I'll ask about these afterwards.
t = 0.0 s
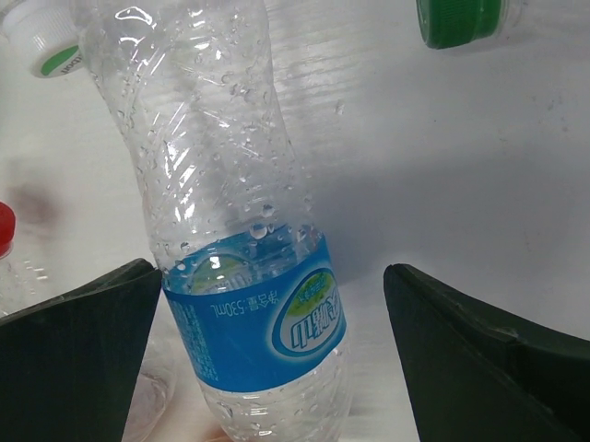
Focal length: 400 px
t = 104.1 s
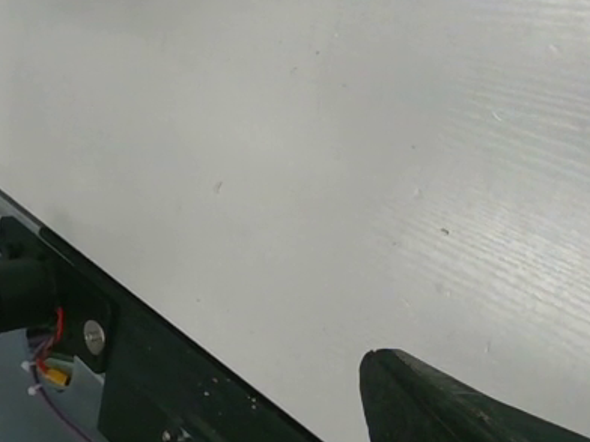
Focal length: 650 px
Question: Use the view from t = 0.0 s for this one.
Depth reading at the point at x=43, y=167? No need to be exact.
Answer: It's about 194mm away.

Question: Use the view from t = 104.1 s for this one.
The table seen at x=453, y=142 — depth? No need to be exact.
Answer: The depth is 318mm.

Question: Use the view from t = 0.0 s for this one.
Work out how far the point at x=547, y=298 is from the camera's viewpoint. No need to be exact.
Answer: 173mm from the camera.

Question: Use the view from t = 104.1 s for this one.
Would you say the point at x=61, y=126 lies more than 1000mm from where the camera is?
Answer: No.

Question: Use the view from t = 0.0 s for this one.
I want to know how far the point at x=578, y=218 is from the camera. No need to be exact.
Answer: The depth is 161mm.

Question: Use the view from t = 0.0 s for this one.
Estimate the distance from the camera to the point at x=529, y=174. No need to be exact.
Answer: 159mm from the camera.

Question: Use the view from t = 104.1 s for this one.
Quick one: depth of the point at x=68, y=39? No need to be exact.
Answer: Estimated at 522mm.

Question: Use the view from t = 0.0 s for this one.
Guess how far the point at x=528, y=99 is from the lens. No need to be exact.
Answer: 151mm.

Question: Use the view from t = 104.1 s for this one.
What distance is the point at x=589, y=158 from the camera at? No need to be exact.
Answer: I'd say 283mm.

